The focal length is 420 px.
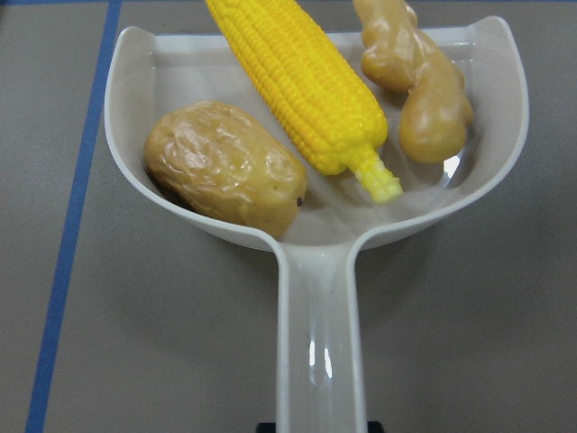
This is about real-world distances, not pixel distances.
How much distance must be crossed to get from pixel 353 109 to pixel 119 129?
0.392 feet

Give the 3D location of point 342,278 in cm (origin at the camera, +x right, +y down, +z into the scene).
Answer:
(1.9, 2.2, 15.3)

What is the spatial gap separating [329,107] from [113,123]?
0.357ft

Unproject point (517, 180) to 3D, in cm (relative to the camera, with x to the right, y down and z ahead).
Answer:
(14.7, -2.5, 27.0)

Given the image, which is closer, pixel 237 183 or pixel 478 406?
pixel 237 183

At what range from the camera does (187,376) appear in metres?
0.23

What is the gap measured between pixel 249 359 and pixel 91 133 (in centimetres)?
18.5

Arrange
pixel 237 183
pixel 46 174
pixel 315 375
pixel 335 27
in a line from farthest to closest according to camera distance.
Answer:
pixel 335 27
pixel 46 174
pixel 237 183
pixel 315 375

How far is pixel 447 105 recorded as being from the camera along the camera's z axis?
22.3 centimetres

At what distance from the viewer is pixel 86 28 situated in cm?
31.7

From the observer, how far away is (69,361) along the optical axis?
0.781ft

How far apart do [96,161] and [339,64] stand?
170 mm

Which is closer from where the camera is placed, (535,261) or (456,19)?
(535,261)

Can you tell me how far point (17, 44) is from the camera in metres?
0.31

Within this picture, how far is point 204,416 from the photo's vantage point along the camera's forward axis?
22.8 cm

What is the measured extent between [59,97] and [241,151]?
176 mm

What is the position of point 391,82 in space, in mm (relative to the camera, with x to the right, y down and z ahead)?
(59, -79, 242)

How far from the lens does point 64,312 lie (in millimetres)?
247

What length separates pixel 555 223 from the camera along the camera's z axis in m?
0.26

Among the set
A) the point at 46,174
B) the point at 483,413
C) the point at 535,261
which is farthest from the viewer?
the point at 46,174

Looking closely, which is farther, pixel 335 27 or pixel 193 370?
pixel 335 27

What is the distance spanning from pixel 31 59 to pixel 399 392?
0.34 m

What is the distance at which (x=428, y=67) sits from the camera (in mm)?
233
